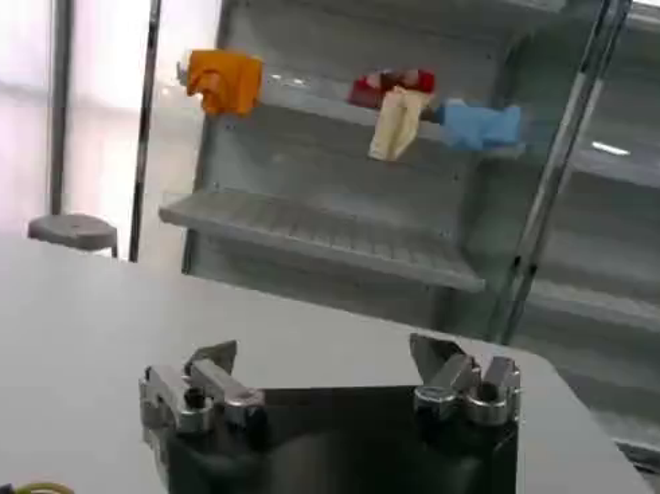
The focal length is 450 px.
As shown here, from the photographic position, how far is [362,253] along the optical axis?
1.188 metres

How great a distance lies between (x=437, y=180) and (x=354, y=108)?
0.490 metres

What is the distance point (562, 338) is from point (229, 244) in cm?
118.1

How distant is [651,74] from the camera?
4.319ft

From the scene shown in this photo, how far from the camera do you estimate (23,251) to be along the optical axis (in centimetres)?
61.9

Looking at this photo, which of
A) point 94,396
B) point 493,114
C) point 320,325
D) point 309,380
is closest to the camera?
point 94,396

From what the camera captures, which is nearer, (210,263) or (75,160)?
(210,263)

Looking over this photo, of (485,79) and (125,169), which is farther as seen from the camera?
(125,169)

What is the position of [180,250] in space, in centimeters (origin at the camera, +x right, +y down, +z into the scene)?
(-53.2, 1.2, 157.0)

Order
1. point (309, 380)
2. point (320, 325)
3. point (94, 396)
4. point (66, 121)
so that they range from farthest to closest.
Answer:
1. point (66, 121)
2. point (320, 325)
3. point (309, 380)
4. point (94, 396)

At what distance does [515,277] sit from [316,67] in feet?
2.908

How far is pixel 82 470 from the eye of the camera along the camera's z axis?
30.3 cm

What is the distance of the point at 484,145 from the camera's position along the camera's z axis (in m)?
1.095

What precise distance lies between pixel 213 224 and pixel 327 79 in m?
0.621

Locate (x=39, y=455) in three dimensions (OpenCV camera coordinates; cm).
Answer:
(-20.9, 15.0, 30.7)

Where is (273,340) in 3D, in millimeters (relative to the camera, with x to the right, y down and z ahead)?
(-69, 113, 538)

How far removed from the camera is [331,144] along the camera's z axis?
58.04 inches

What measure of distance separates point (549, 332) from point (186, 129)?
4.801 ft

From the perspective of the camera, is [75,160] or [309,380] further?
[75,160]

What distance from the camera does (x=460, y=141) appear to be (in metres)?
1.106

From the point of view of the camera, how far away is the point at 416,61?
1409 millimetres

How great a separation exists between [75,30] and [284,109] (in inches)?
36.63

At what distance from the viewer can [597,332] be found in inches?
58.91
